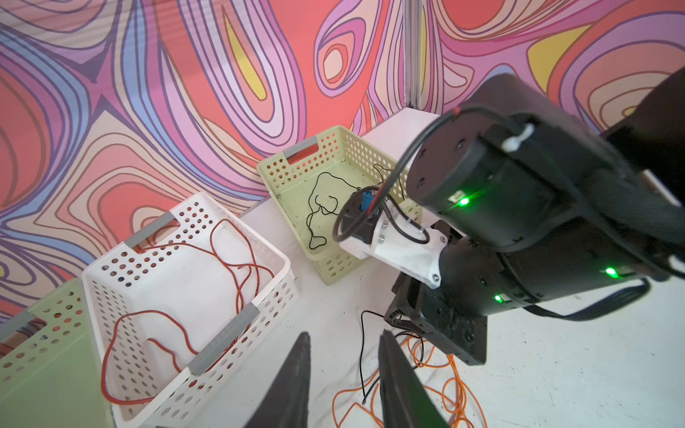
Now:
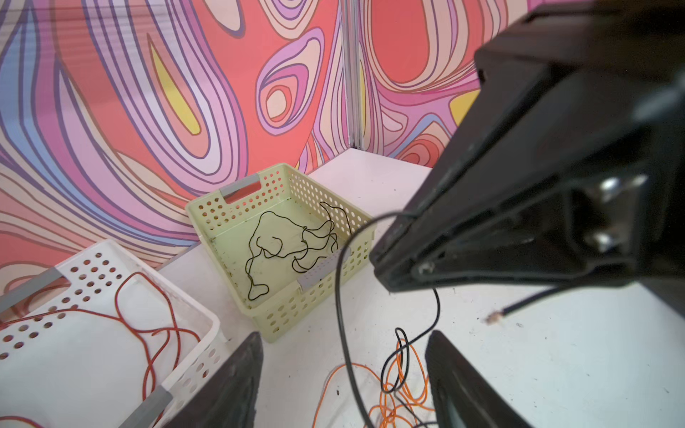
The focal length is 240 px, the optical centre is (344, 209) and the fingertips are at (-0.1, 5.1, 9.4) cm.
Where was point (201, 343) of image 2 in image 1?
[276, 277]
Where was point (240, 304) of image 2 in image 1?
[305, 250]
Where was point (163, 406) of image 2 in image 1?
[252, 317]
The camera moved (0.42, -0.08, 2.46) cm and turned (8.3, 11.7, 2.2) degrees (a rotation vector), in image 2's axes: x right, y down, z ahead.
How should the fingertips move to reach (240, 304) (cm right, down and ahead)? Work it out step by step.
Same point in image 1: (305, 250)
Lens distortion: small
Corrected for the turn = (305, 250) rotated by (-8.3, -11.7, -2.2) degrees = (252, 293)
Shift in x = 252 - 240 = 12 px
Pixels from centre = 252 - 344 = -92 px
Depth = (focal length × move right - pixels from centre × move ahead) / shift = (240 × 0.42 - (-92) × 2.46) / 12 = (100.8 - (-226.32)) / 12 = 327.12 / 12 = 27.3 cm
Right of the camera ≈ -11.9 cm
Down from the camera ≈ 10.1 cm
Offset = (right, down, depth) - fingertips = (-11.9, 10.1, 27.3) - (-0.1, 5.1, 9.4) = (-11.8, 5.0, 17.9) cm
Between the fingers? no
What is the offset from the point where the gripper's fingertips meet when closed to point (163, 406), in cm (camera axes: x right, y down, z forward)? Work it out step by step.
Same point in image 1: (252, 317)
Lens distortion: small, but non-square pixels can throw off triangulation
Depth by eye ≈ 20.8 cm
Right of the camera ≈ -15.8 cm
Down from the camera ≈ 16.0 cm
Offset = (right, down, depth) - fingertips = (-15.8, 16.0, 20.8) - (-0.1, 5.1, 9.4) = (-15.7, 10.9, 11.4) cm
Between the fingers? no
